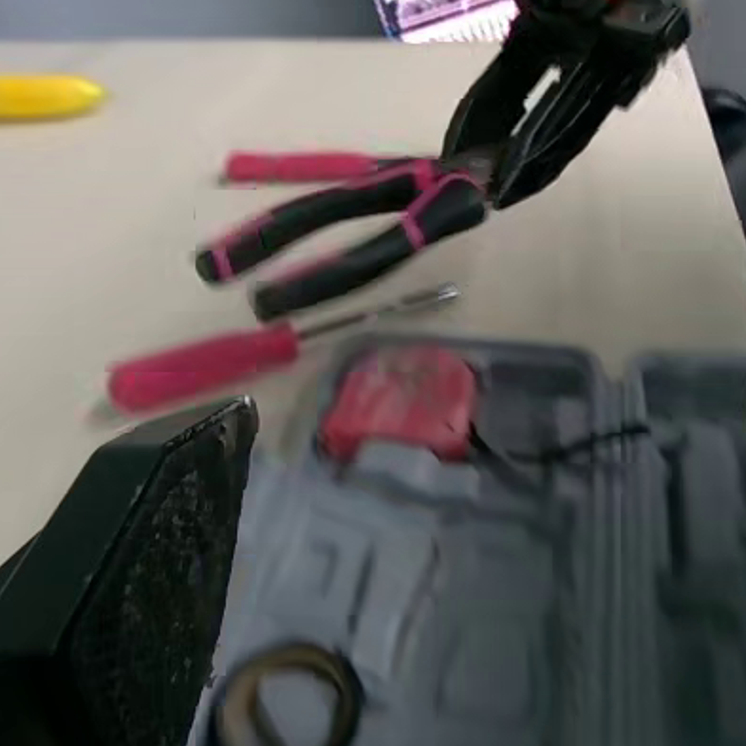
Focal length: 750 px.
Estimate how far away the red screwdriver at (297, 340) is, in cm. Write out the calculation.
Actual size ≈ 17.3 cm
Edges: (109, 393), (456, 297)
Size in pixels = √((456 - 109)² + (393 - 297)²) = 360 px
Depth = focal length · actual size / size in pixels = 750 · 17.3 / 360 = 36.0 cm
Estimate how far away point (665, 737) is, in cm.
20.3
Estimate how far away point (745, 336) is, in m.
0.349
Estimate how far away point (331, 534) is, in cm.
26.4
